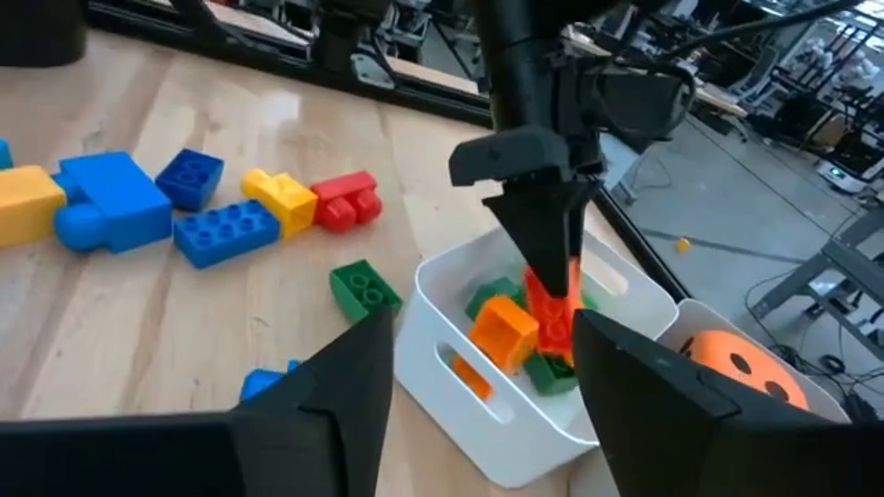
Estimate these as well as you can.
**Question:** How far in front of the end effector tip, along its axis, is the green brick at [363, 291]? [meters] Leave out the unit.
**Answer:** 0.194

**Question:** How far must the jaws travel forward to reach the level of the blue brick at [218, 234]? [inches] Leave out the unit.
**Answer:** 7.7

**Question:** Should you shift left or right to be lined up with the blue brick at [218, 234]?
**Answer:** left

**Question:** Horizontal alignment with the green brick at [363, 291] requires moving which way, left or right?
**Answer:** left

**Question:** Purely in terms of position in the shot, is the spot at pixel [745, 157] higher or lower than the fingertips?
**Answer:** higher

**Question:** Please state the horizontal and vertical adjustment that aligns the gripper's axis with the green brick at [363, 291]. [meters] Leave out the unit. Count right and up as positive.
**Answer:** -0.069, -0.084

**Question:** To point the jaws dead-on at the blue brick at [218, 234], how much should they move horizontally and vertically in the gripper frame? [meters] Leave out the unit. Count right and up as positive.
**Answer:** -0.167, -0.041

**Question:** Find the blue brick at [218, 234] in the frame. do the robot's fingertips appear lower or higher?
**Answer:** lower

